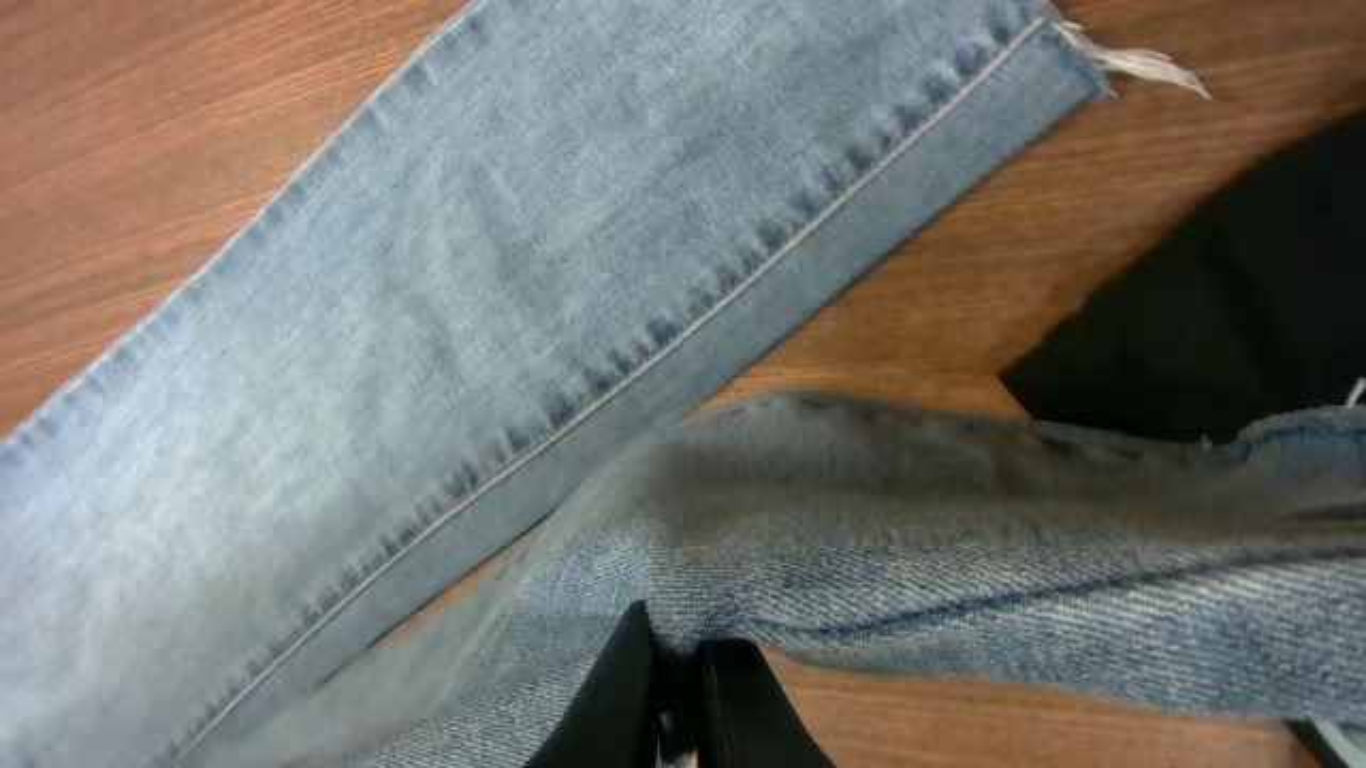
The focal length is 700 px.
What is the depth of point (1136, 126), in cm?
17.8
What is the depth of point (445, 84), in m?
0.244
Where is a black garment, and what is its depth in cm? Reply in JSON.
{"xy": [1211, 342], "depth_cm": 17.0}
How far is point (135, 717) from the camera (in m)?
0.340
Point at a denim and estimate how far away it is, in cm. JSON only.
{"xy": [628, 171], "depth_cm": 22.5}
